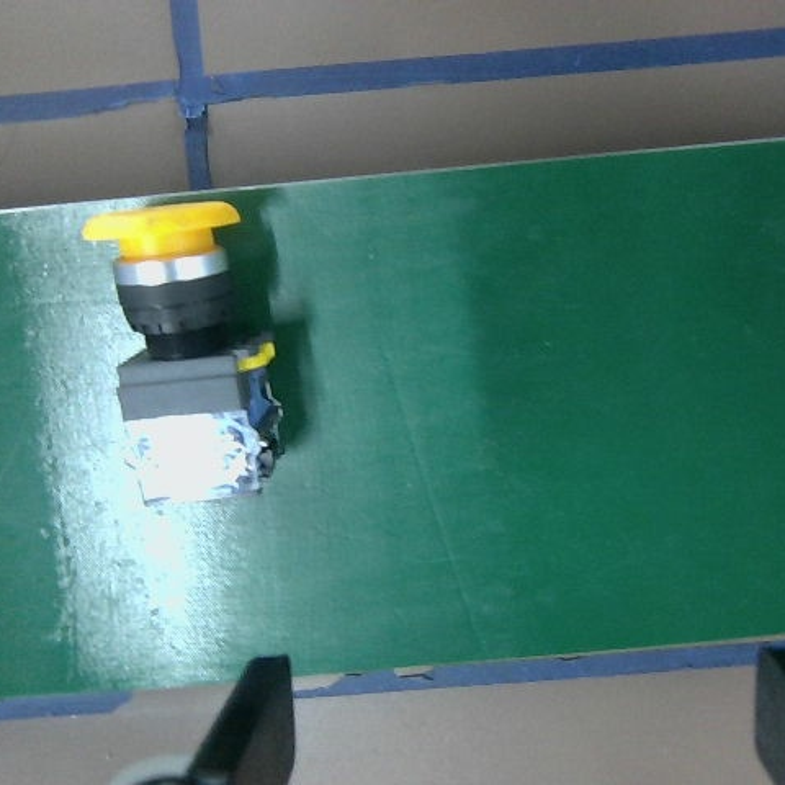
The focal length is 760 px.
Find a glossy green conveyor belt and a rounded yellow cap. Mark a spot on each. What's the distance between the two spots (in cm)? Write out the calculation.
Glossy green conveyor belt: pixel (643, 399), depth: about 22.6 cm
Rounded yellow cap: pixel (170, 229), depth: about 20.4 cm
Gap in the image plane: about 14.1 cm
Depth gap = 22.6 - 20.4 = 2.2 cm
Straight-line distance = sqrt(gap in the image plane^2 + depth gap^2) = sqrt(14.1^2 + 2.2^2) = 14.3 cm
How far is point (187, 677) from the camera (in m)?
0.238
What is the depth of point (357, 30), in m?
0.276
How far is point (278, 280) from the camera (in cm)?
22.2
